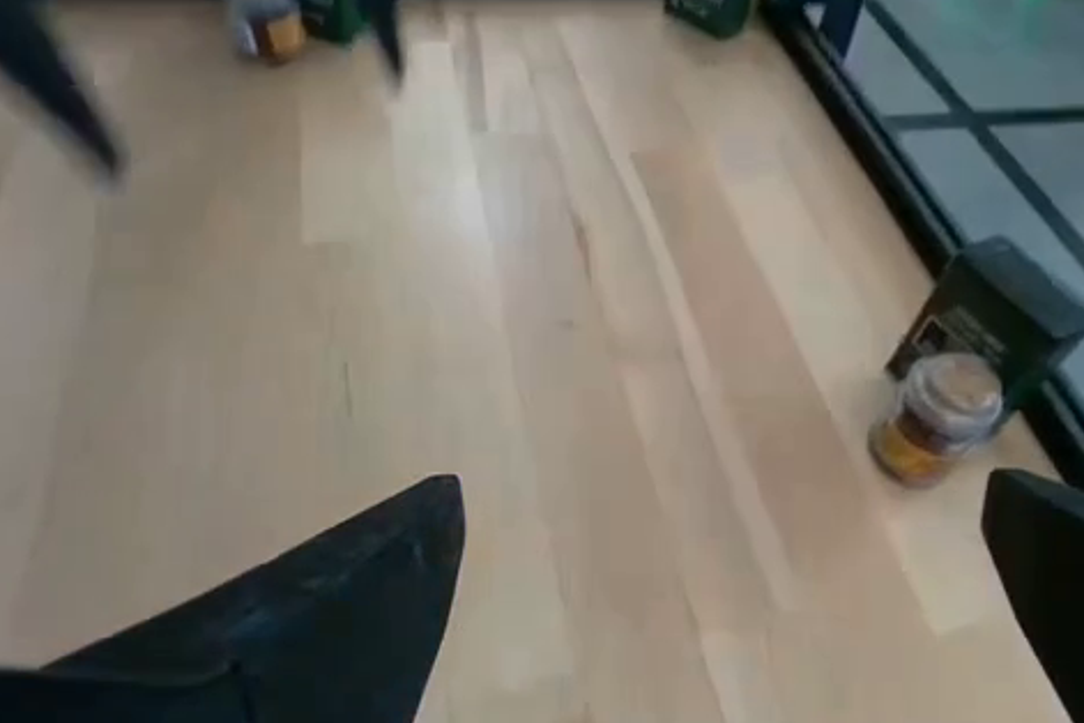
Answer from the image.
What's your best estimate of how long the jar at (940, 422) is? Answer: 63 millimeters
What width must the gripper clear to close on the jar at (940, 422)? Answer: 38 millimeters
